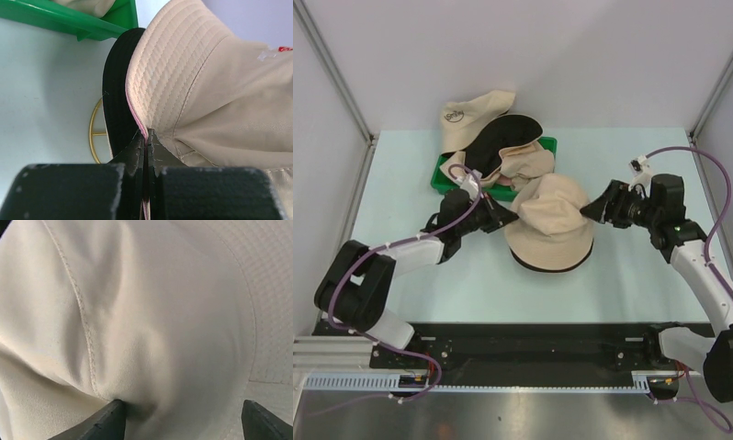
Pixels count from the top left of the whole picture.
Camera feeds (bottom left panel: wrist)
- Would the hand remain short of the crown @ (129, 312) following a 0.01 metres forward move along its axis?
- yes
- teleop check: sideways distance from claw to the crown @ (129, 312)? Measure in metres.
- 0.024 metres to the left
